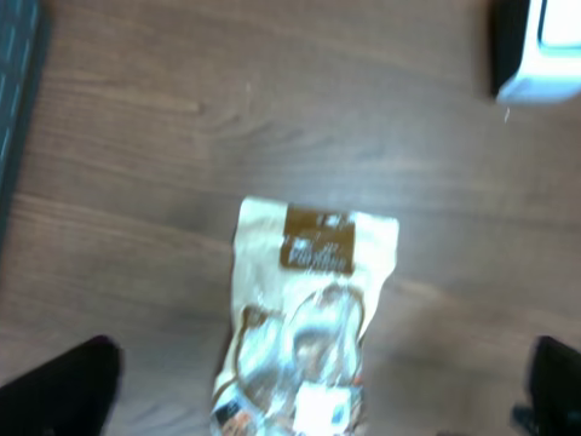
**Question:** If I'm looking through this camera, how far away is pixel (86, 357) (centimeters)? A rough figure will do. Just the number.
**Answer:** 8

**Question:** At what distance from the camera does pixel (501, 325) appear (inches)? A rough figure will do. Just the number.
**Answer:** 16

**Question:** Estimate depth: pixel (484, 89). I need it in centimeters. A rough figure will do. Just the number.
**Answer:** 40

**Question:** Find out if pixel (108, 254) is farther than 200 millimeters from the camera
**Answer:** yes

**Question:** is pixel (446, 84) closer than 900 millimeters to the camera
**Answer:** yes

